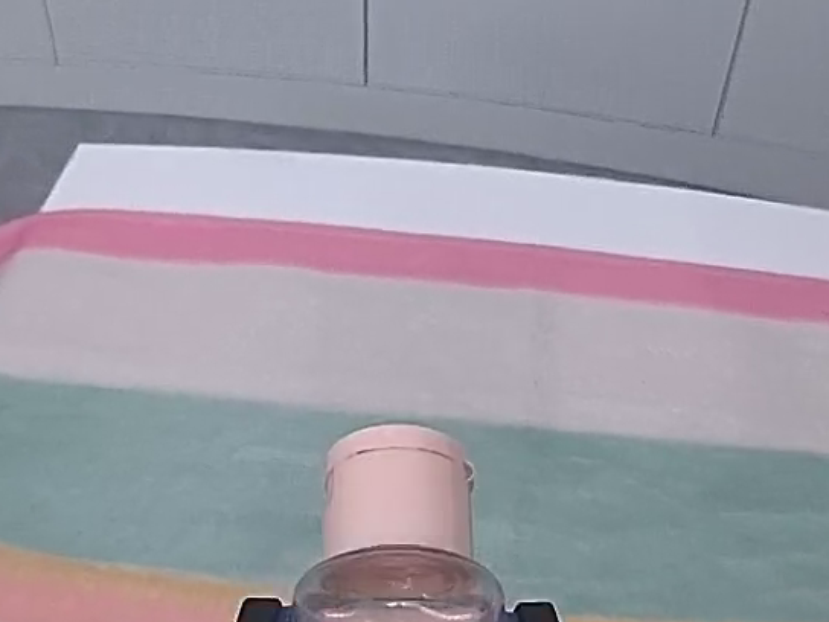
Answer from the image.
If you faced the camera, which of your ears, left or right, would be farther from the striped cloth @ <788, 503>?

right

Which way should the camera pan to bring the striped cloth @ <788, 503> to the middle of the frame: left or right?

right

